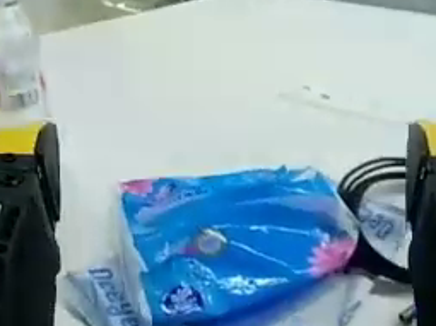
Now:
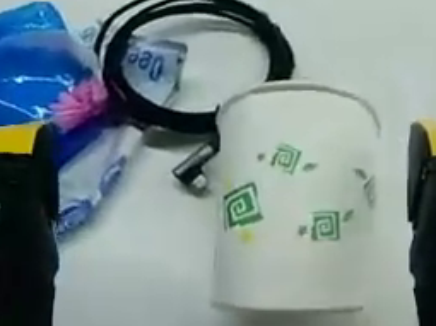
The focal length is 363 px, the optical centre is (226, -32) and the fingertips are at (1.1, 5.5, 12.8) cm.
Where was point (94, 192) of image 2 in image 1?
out of view
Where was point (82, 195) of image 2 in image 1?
out of view
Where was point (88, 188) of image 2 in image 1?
[323, 325]
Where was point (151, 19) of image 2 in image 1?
[375, 182]
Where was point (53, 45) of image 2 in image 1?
[316, 208]
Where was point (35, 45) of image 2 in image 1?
[301, 207]
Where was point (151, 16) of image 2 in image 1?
[375, 179]
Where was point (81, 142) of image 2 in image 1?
[316, 286]
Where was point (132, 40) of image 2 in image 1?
[363, 201]
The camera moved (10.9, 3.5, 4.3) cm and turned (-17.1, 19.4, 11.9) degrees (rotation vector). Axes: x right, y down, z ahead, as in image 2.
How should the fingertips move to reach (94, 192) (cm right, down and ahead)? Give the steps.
Match in image 1: out of view, so can't triangulate
Depth by eye ≈ 14.9 cm
Right of the camera ≈ -6.7 cm
Down from the camera ≈ 11.3 cm
Offset = (right, down, depth) - fingertips = (-6.7, 11.3, 14.9) - (1.1, 5.5, 12.8) = (-7.8, 5.8, 2.1) cm
Would the fingertips close on that exact spot? no
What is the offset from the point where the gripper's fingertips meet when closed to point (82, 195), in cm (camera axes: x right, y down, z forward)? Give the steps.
Match in image 1: out of view, so can't triangulate
Depth by eye ≈ 14.6 cm
Right of the camera ≈ -7.3 cm
Down from the camera ≈ 11.5 cm
Offset = (right, down, depth) - fingertips = (-7.3, 11.5, 14.6) - (1.1, 5.5, 12.8) = (-8.4, 6.0, 1.8) cm
Would the fingertips close on that exact spot? no
